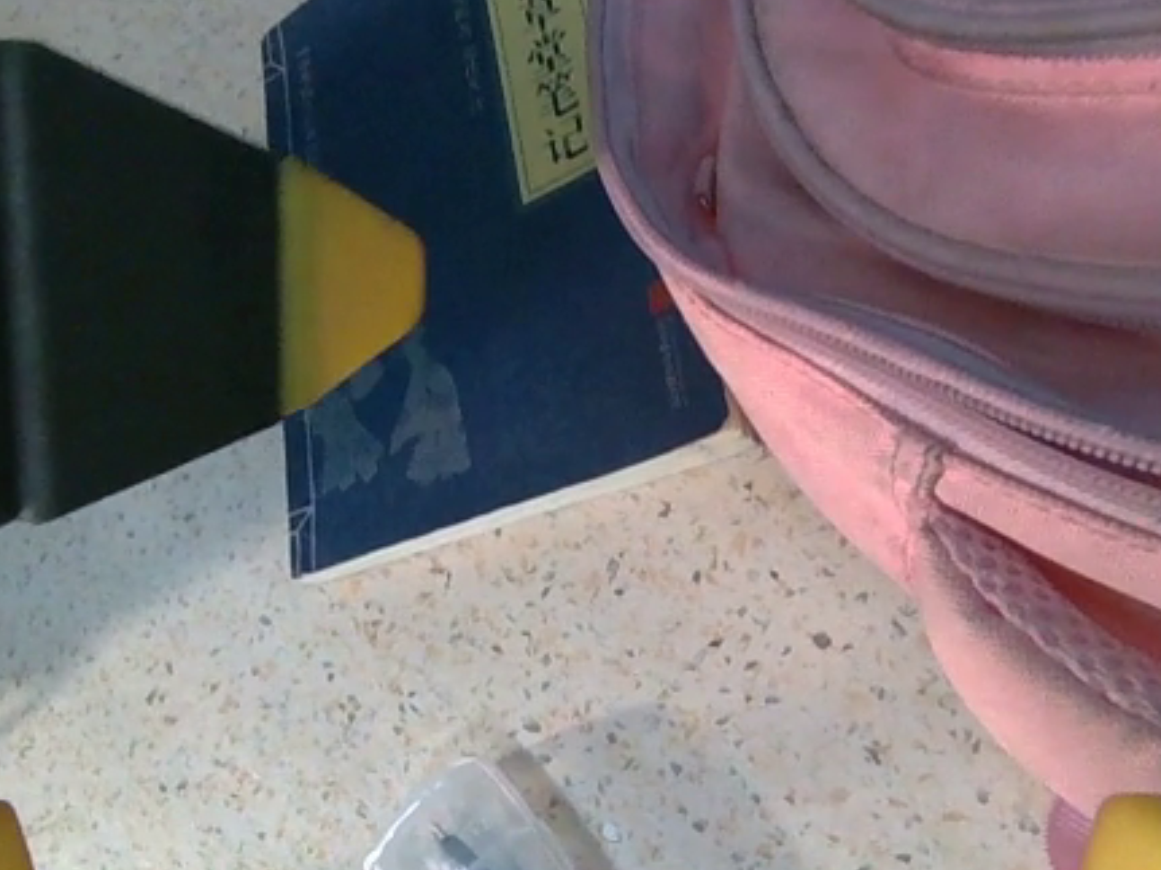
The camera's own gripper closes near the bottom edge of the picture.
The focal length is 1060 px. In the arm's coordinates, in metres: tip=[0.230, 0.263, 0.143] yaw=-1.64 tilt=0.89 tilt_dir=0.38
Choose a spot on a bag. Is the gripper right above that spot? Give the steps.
Bag: at (998, 103)
Going straight down, the gripper lands at: (881, 826)
Error right in the image: about 0.043 m
Error up in the image: about 0.110 m
Image right, in the arm's axes = (cos(yaw), sin(yaw)) = (cos(-1.64), sin(-1.64)) = (-0.069, -0.998)
Image up, in the arm's axes = (-sin(yaw), cos(yaw)) = (0.998, -0.069)
Move = error right * image right + error up * image up = 0.043 * (-0.069, -0.998) + 0.110 * (0.998, -0.069) = (0.107, -0.051) m
Goal = tip + move = (0.230, 0.263) + (0.107, -0.051) = (0.337, 0.212) m
Distance to move = sqrt(0.107^2 + (-0.051)^2) = 0.119 m
Lined up (within 0.02 m)? 0.119 >= 0.02, so no
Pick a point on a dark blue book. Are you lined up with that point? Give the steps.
Dark blue book: at (553, 383)
Going straight down, the gripper lands at: (881, 826)
Error right in the image: about -0.062 m
Error up in the image: about 0.100 m
Image right, in the arm's axes = (cos(yaw), sin(yaw)) = (cos(-1.64), sin(-1.64)) = (-0.069, -0.998)
Image up, in the arm's axes = (-sin(yaw), cos(yaw)) = (0.998, -0.069)
Move = error right * image right + error up * image up = -0.062 * (-0.069, -0.998) + 0.100 * (0.998, -0.069) = (0.104, 0.055) m
Goal = tip + move = (0.230, 0.263) + (0.104, 0.055) = (0.334, 0.318) m
Distance to move = sqrt(0.104^2 + 0.055^2) = 0.118 m
Lined up (within 0.02 m)? 0.118 >= 0.02, so no
